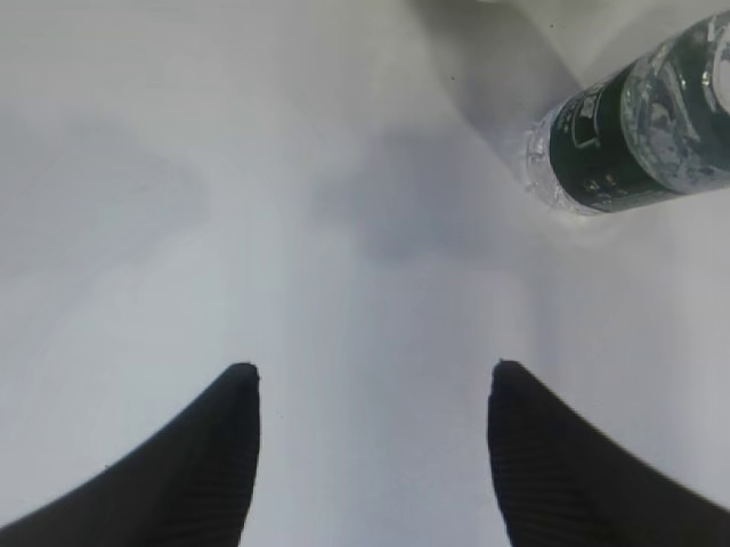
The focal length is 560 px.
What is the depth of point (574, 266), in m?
0.279
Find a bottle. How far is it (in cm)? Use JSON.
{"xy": [640, 139], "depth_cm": 19.4}
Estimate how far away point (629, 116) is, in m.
0.196
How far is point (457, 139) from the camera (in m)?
0.269
